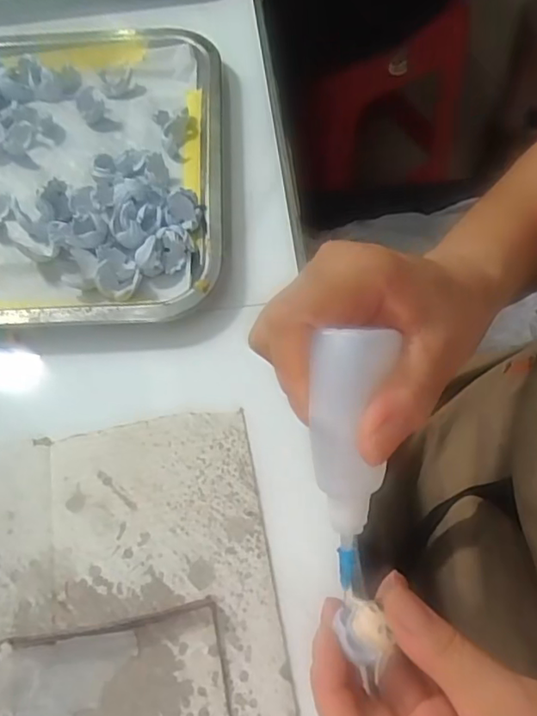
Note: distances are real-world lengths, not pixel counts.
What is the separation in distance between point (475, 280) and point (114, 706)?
0.253 meters

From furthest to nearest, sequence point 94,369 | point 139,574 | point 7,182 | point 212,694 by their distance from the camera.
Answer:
point 7,182
point 94,369
point 139,574
point 212,694

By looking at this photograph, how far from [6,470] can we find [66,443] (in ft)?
0.113

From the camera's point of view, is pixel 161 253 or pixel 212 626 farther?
pixel 161 253

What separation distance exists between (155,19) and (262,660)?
487 millimetres

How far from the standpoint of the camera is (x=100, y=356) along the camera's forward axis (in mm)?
356

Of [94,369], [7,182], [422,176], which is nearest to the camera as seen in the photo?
[94,369]

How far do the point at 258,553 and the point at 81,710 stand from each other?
0.109 meters

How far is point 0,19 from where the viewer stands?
0.500 metres

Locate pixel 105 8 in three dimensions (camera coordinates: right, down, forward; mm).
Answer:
(-134, -282, 501)

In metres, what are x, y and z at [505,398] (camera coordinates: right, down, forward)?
(0.153, 0.029, 0.378)

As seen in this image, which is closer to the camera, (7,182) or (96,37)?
(7,182)

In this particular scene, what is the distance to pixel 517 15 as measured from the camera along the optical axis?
1070 mm

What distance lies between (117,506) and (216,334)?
0.387 feet

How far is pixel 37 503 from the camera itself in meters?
0.309

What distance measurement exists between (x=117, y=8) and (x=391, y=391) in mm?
450

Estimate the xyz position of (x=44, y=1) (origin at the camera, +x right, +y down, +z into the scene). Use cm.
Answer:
(-18.1, -28.4, 49.5)

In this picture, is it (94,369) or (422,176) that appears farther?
(422,176)

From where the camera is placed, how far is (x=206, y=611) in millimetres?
274

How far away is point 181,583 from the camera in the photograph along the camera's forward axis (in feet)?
0.943

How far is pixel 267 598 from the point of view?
0.282 m

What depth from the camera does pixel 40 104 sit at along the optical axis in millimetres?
445

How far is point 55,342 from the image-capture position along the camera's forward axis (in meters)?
0.351
